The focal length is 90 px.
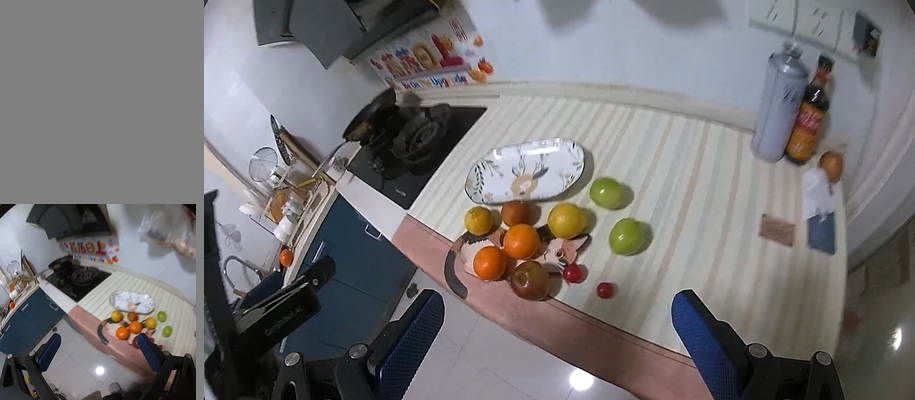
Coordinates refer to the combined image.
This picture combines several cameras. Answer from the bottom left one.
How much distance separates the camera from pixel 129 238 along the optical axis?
505mm

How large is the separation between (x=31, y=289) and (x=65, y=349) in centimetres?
93.5

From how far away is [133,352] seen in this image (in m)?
0.35

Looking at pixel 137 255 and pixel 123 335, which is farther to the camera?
pixel 137 255

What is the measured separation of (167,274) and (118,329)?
0.51 metres

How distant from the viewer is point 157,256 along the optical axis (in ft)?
1.51

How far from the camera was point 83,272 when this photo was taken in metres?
0.82

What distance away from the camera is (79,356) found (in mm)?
1056

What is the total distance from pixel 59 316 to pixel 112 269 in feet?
3.81

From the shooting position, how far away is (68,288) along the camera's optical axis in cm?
73.4

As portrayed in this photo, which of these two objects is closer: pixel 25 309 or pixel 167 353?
pixel 167 353

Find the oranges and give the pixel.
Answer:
[135,327]

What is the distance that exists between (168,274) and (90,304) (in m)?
0.57

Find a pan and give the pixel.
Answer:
(61, 262)

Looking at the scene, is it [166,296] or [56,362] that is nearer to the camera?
[166,296]

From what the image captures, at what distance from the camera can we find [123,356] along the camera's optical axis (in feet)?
1.14

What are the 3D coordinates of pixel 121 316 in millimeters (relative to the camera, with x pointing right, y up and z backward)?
(118, -74, -449)

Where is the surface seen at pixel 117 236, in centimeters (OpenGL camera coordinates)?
(14.0, 48.4, -55.1)

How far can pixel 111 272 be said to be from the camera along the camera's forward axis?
0.80 m
